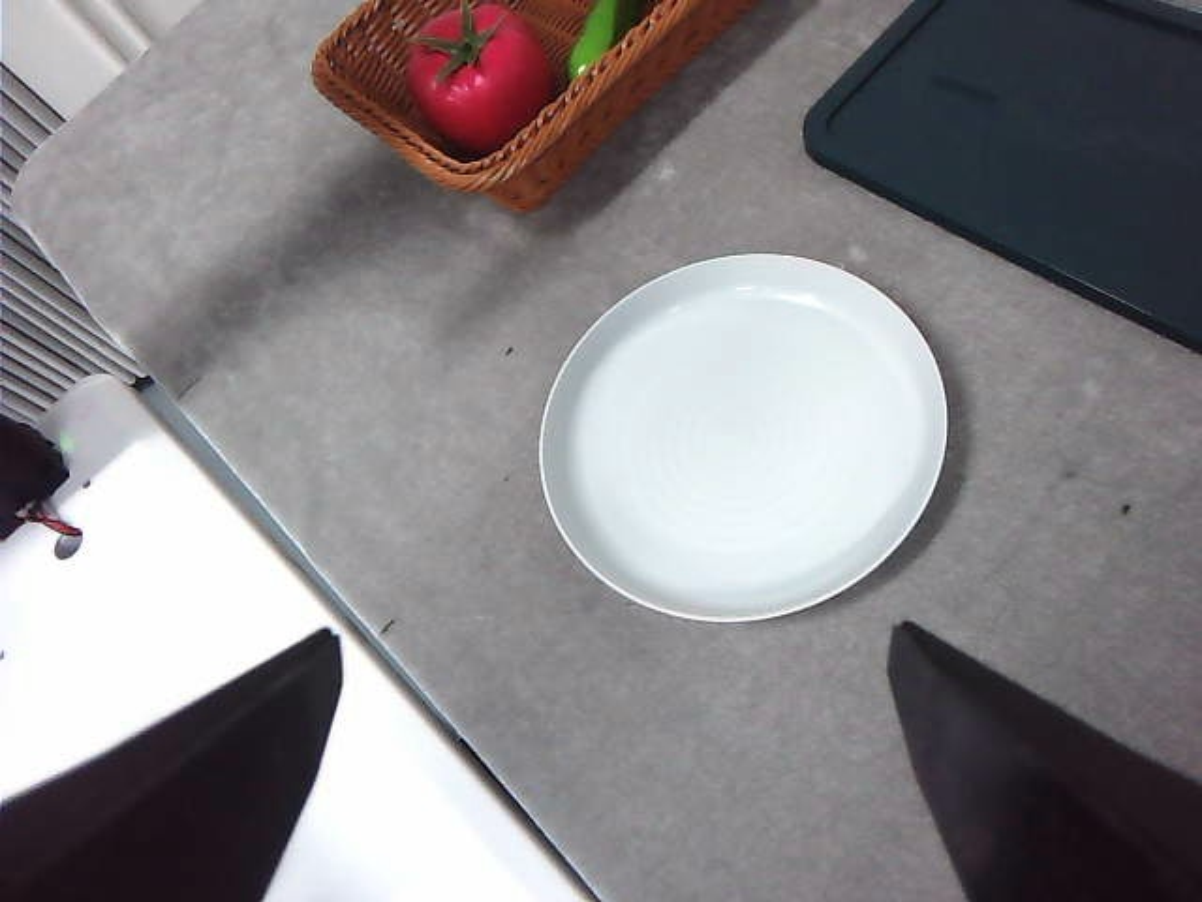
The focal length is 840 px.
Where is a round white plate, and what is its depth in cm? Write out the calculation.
Position in the image: (746, 438)
Edges: (539, 438), (947, 438)
Size in the image = 947 - 539 = 408 px
Physical size ≈ 18.5 cm
Distance from the camera = focal length · physical size / size in the image = 840 · 18.5 / 408 = 38.1 cm
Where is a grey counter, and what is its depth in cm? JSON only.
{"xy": [340, 320], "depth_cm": 51.1}
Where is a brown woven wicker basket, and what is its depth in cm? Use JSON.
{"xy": [547, 155], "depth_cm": 46.8}
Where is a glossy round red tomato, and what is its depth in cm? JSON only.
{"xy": [479, 77], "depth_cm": 47.7}
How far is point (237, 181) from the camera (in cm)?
59.6
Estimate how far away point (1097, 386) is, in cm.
36.4
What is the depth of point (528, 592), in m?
0.400
